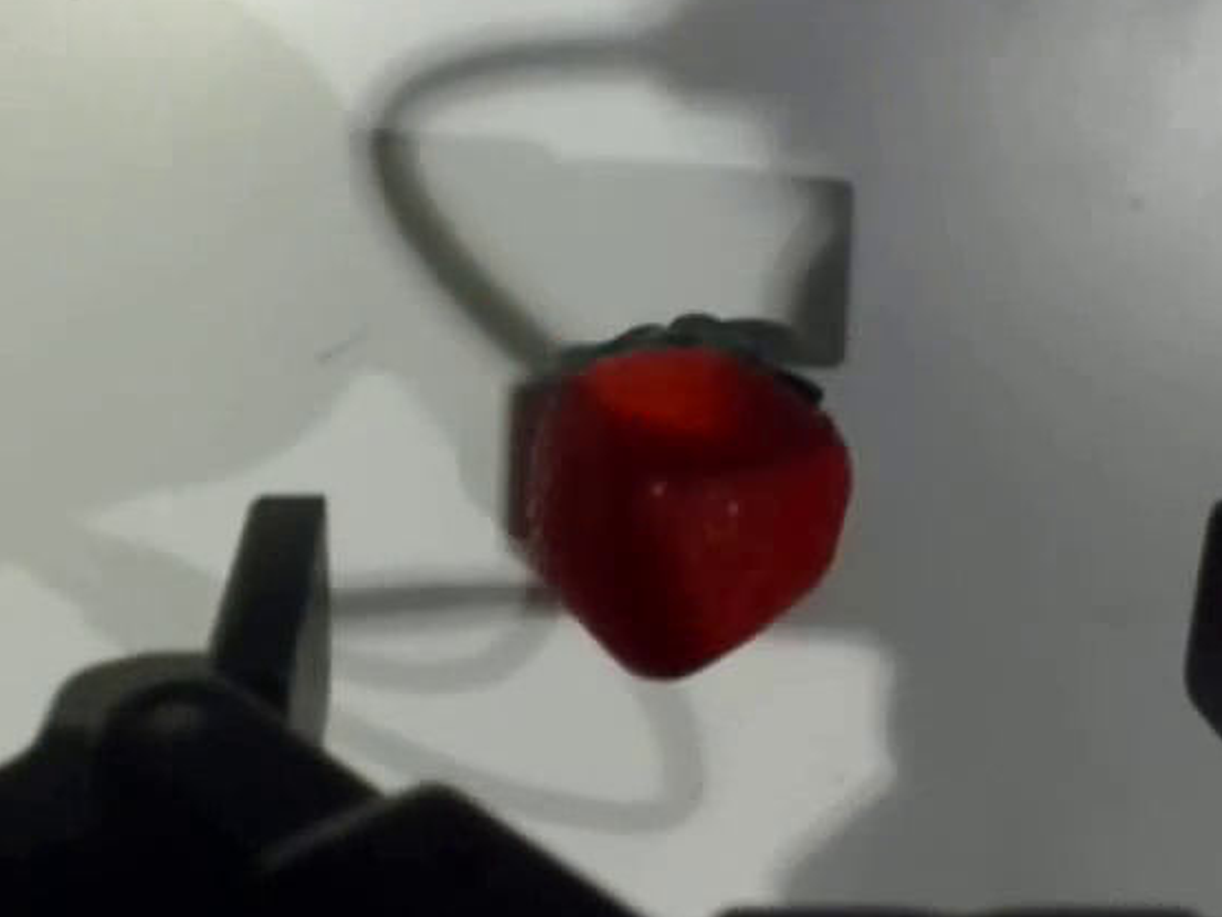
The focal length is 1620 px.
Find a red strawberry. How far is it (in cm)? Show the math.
Location: (686, 462)
Opposite edges: (550, 585), (807, 393)
Size in the image = √((807 − 550)² + (585 − 393)²) = 321 px
Physical size ≈ 4.7 cm
Distance from the camera = focal length × physical size ÷ size in the image = 1620 × 4.7 ÷ 321 = 23.7 cm
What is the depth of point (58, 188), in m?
0.26
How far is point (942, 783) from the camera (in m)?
0.27
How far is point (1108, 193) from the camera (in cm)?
24.3
